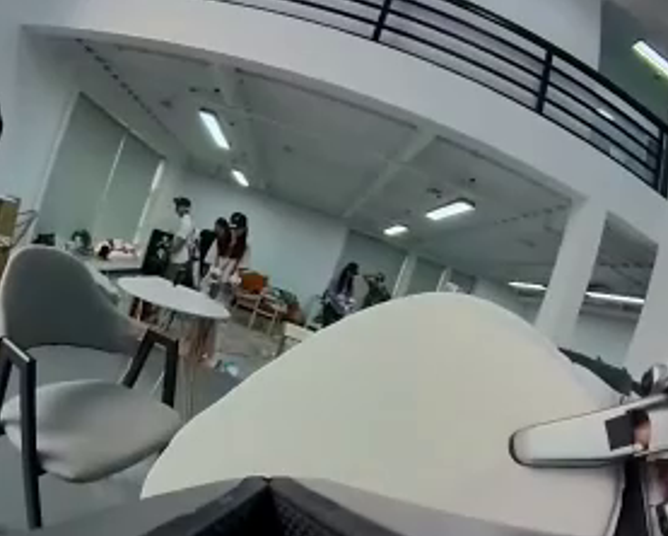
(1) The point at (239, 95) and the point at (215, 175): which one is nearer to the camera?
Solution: the point at (239, 95)
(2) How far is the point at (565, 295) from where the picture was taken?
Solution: 2.90 metres
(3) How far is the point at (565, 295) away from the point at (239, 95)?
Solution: 3.65 metres
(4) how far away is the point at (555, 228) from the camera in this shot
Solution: 4.31 metres
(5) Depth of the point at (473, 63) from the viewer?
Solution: 2.93 metres
